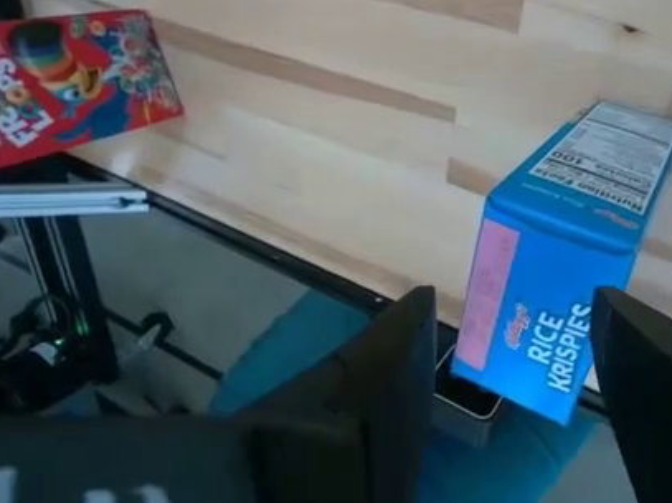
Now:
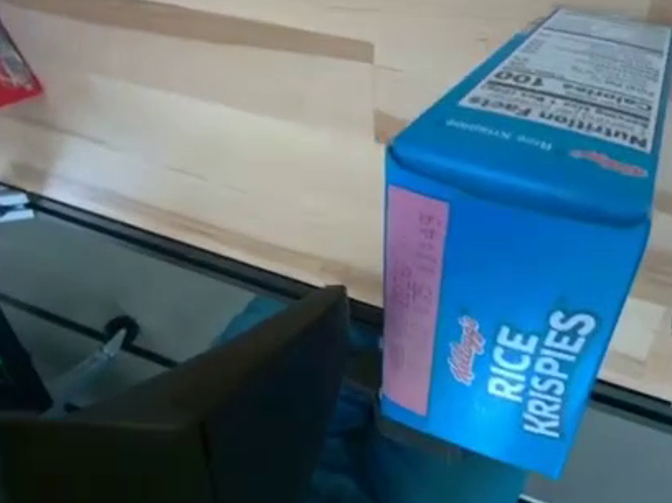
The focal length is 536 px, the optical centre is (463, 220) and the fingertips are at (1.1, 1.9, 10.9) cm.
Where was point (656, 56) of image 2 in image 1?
[663, 147]
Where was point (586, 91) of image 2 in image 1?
[609, 171]
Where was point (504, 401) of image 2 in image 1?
[537, 363]
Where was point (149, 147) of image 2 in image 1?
[258, 165]
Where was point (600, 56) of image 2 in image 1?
[623, 145]
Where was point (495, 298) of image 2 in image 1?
[539, 293]
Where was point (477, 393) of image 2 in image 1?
[520, 356]
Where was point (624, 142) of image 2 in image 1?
[628, 207]
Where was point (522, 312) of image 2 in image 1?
[555, 303]
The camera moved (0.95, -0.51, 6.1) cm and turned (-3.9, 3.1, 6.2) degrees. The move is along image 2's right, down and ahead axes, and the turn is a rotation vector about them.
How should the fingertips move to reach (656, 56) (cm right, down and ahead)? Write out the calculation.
Match in image 1: (663, 147)
Lens distortion: small
Corrected for the turn = (663, 147) rotated by (3.9, -3.1, -6.2) degrees = (622, 92)
Disparity in y = 92 - 56 = 36 px
Pixels from centre = 92 - 220 = -128 px
Depth = (focal length · move down - pixels from centre · move ahead) / disparity = (536 · (-0.51) - (-128) · 6.1) / 36 = (-273.36 - (-780.8)) / 36 = 507.44 / 36 = 14.1 cm
Right of the camera = (x - centre x) · depth / focal length = (656 - 463) · 14.1 / 536 = 5.1 cm
Down from the camera = (y - centre y) · depth / focal length = (56 - 220) · 14.1 / 536 = -4.3 cm
From the fingertips = (right, down, depth) - fingertips = (5.1, -4.3, 14.1) - (1.1, 1.9, 10.9) = (4.0, -6.2, 3.2) cm
Between the fingers? no
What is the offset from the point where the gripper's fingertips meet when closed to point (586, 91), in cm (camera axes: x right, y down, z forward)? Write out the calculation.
Match in image 1: (609, 171)
Lens distortion: small
Corrected for the turn = (609, 171) rotated by (3.9, -3.1, -6.2) degrees = (571, 121)
Disparity in y = 121 - 91 = 30 px
Pixels from centre = 121 - 220 = -99 px
Depth = (focal length · move down - pixels from centre · move ahead) / disparity = (536 · (-0.51) - (-99) · 6.1) / 30 = (-273.36 - (-603.9)) / 30 = 330.54 / 30 = 11.0 cm
Right of the camera = (x - centre x) · depth / focal length = (586 - 463) · 11.0 / 536 = 2.5 cm
Down from the camera = (y - centre y) · depth / focal length = (91 - 220) · 11.0 / 536 = -2.6 cm
From the fingertips = (right, down, depth) - fingertips = (2.5, -2.6, 11.0) - (1.1, 1.9, 10.9) = (1.4, -4.5, 0.1) cm
Between the fingers? no
